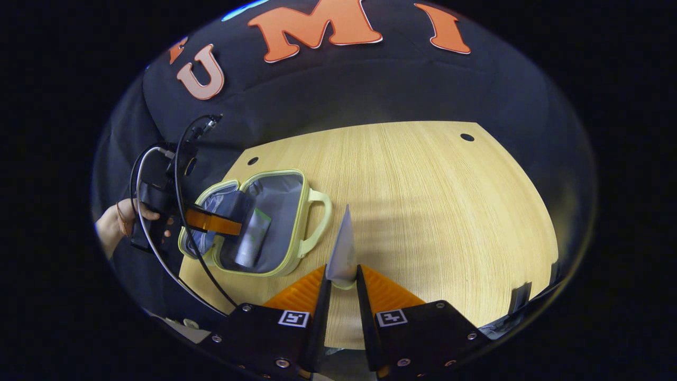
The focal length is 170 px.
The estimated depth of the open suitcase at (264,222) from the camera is 40.9 cm.
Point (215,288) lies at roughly 29.9 cm from the camera.
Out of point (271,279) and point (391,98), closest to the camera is point (271,279).
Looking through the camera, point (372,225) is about 35.9 cm away.
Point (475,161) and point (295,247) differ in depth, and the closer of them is point (295,247).
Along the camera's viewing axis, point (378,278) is 12.0 cm out.
